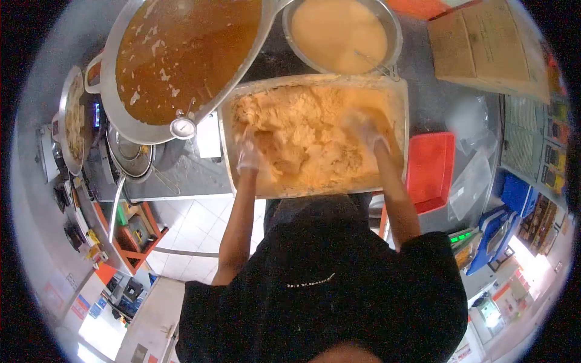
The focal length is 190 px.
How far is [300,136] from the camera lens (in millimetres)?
530

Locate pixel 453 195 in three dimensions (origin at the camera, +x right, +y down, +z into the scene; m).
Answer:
(0.814, 0.094, 0.695)

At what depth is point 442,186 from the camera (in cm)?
66.1

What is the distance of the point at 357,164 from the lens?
1.955 feet

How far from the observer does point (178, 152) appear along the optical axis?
646 mm

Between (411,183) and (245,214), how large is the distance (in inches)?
23.57

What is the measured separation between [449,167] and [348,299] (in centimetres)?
76.2

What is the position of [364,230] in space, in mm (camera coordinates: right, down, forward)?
(164, 124, 405)

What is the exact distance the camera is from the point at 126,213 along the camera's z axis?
123.0 cm

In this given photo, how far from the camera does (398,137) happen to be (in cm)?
49.6

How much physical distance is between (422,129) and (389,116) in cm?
19.5

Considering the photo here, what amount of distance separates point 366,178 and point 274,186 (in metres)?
0.297

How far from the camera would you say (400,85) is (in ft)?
1.376

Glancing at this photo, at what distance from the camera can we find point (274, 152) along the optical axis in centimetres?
54.7

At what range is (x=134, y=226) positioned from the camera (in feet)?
4.425

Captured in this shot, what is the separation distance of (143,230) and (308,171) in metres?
1.983

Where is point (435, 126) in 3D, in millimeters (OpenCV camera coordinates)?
(570, -207, 577)

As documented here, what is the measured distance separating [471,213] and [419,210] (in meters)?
0.541
